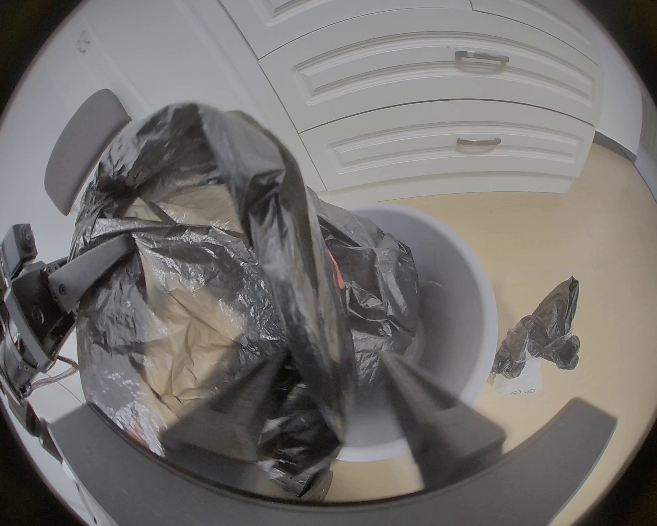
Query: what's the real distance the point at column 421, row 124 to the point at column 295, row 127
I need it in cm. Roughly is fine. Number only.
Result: 27
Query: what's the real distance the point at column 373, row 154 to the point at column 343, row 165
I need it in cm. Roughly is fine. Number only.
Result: 8
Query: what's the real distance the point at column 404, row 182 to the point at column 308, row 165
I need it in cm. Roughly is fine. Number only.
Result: 26
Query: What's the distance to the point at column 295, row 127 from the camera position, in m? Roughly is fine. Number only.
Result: 0.33
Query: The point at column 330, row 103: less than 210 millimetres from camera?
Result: No
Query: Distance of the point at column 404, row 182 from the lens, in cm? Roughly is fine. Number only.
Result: 43
